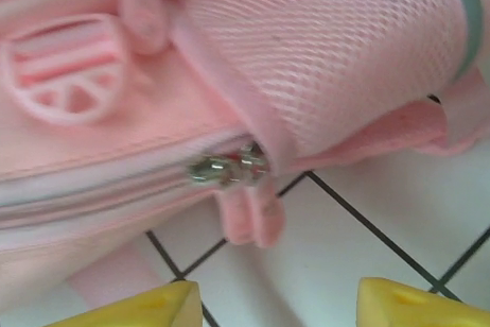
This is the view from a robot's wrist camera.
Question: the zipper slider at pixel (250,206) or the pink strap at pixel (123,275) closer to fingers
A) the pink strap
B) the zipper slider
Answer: B

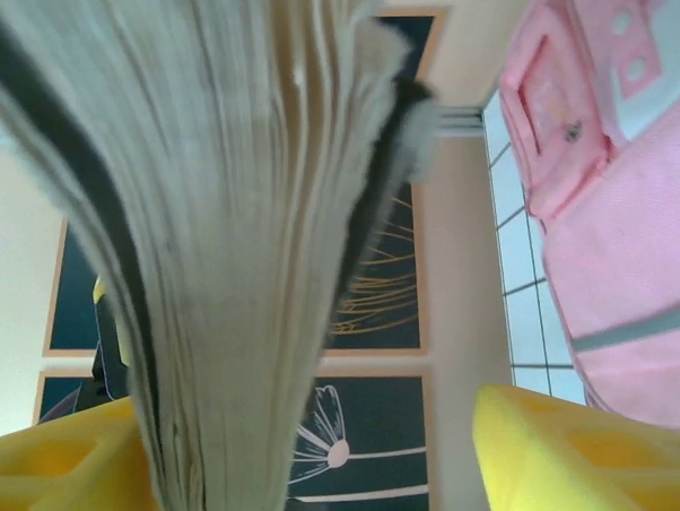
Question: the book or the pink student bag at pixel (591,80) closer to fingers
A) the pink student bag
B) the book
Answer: B

